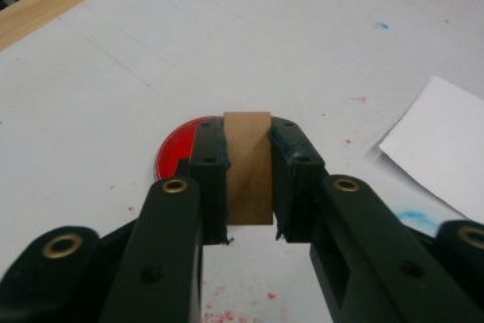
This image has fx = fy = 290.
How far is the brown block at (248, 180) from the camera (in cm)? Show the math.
Actual size ≈ 4.0 cm
Edge pixels: (247, 111), (249, 223)
Apparent size = √((249 − 247)² + (223 − 111)²) = 112 px
Depth = focal length × actual size / apparent size = 290 × 4.0 / 112 = 10.4 cm
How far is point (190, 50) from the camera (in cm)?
27.6
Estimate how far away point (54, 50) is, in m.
0.287
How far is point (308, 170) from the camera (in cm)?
8.3
